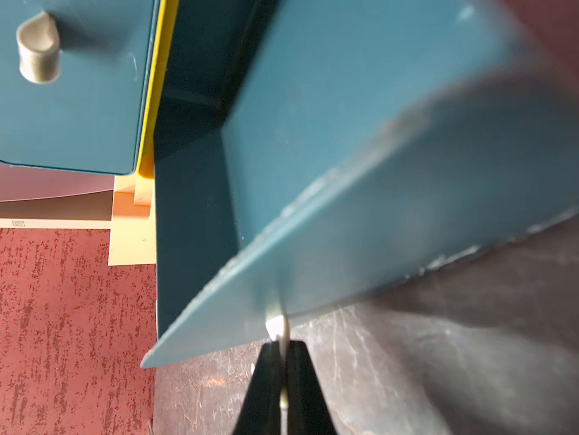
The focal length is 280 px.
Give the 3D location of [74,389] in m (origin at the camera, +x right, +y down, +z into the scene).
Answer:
(-0.419, 0.309, 0.547)

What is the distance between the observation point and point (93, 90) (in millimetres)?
127

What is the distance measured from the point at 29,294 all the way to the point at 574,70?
0.757 m

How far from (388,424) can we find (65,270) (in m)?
0.682

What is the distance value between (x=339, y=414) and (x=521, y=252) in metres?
0.093

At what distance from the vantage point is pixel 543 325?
0.066m

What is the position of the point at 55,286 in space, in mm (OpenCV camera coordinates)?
(-472, 128, 555)

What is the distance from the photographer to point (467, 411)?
80 mm

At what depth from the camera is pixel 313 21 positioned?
0.380ft

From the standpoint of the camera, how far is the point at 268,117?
160mm

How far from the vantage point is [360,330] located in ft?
0.370

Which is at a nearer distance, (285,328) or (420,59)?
(420,59)

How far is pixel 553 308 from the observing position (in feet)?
0.213

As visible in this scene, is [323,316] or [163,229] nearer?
[323,316]

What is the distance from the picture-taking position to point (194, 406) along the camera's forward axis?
308mm

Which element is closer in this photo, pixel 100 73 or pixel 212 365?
pixel 100 73

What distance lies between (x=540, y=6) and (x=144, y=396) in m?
0.760

